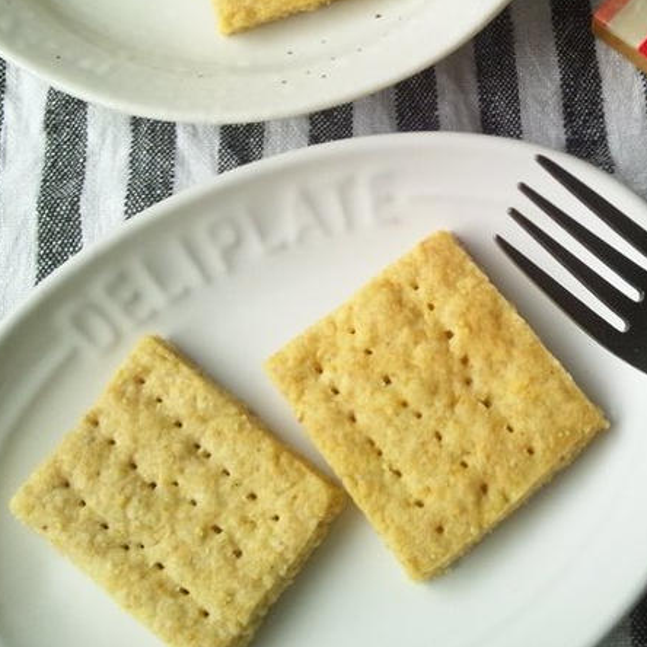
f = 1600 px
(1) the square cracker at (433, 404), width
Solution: 5.2 cm
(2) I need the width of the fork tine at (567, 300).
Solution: 0.4 cm
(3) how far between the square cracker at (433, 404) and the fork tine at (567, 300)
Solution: 3.7 cm
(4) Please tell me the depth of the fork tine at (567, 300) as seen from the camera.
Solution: 35.1 cm
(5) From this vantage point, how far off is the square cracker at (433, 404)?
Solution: 34.8 cm
